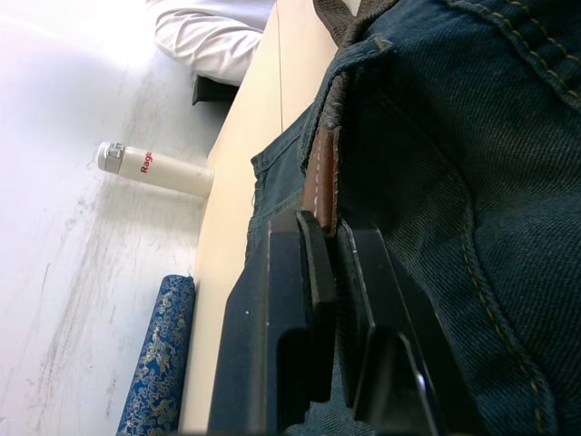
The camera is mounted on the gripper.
Prompt: distance from camera to the surface at column 442, row 185?
[1] 0.108 m [2] 0.165 m
Response: 1

Prompt: Which is closest to the camera between the surface at column 180, row 422 and the surface at column 73, row 39?
[1] the surface at column 180, row 422 [2] the surface at column 73, row 39
Response: 1

Prompt: Depth of the surface at column 182, row 322 from the viewer?
[1] 0.098 m [2] 0.559 m [3] 0.313 m [4] 0.175 m
Response: 2

Prompt: If I'm looking through this camera, how far away is the surface at column 211, row 231?
[1] 0.287 m [2] 0.618 m
Response: 2

Prompt: Let me know the depth of the surface at column 79, row 282.
[1] 0.592 m [2] 1.161 m
Response: 1

Prompt: Tell me how far into the scene the surface at column 93, row 188 sits, measured from the camera.
[1] 1.854 m [2] 0.692 m [3] 3.035 m [4] 1.133 m
Response: 2

Prompt: If I drew a straight line from the surface at column 180, row 422 to the surface at column 79, row 282, how long would it be?
[1] 0.480 m [2] 0.808 m [3] 0.285 m
Response: 3

Prompt: Could you work out the distance between the surface at column 93, row 188 and the surface at column 73, row 39?
[1] 0.678 m [2] 0.467 m [3] 0.322 m
Response: 2

